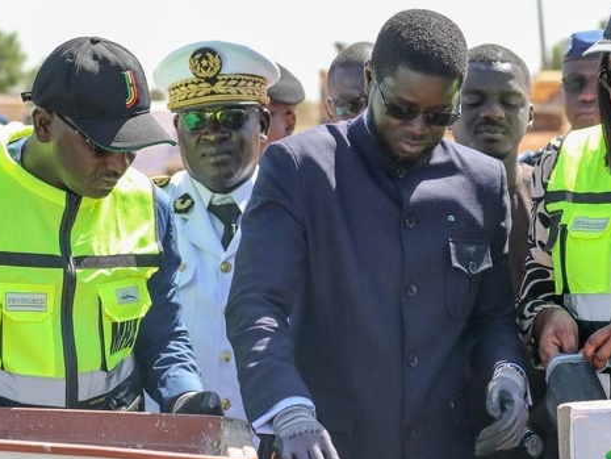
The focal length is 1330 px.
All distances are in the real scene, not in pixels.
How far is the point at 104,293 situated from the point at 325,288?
0.55 metres

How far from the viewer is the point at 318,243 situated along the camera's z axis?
332 centimetres

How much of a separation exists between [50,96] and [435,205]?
0.98 m

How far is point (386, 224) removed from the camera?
3338 mm

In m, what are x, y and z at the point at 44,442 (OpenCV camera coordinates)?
(-0.51, 0.42, 2.63)

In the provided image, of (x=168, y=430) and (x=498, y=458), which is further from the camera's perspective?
(x=498, y=458)

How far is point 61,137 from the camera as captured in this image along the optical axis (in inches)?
123

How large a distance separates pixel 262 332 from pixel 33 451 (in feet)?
2.30

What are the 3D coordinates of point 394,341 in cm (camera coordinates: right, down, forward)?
(22, 28, 330)

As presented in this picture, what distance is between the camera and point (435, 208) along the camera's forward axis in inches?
132

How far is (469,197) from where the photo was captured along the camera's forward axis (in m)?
3.41

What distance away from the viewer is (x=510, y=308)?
3.43 metres

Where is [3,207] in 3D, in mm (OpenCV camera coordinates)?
(-698, -51, 3121)

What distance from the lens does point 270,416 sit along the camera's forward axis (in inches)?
116

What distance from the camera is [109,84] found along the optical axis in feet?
10.3

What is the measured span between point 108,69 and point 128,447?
2.94ft

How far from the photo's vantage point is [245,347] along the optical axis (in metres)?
3.10

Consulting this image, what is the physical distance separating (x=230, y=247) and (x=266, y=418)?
4.83 feet

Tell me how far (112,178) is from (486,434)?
106cm
